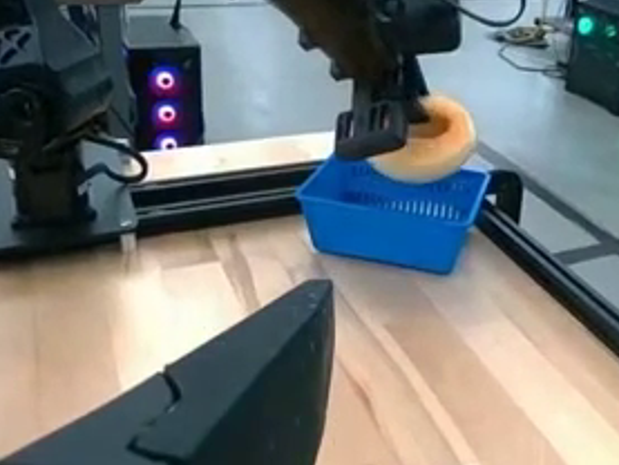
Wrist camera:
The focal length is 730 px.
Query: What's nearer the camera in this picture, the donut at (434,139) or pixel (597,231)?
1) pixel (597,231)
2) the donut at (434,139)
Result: 2
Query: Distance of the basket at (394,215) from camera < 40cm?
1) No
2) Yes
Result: 1
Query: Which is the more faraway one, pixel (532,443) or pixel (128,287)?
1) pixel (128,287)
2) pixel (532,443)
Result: 1
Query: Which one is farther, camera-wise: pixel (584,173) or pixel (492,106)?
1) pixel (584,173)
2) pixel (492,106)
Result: 2
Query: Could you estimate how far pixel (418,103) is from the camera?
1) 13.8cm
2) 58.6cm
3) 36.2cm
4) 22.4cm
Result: 2
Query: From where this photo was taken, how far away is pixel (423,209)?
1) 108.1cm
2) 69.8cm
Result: 2
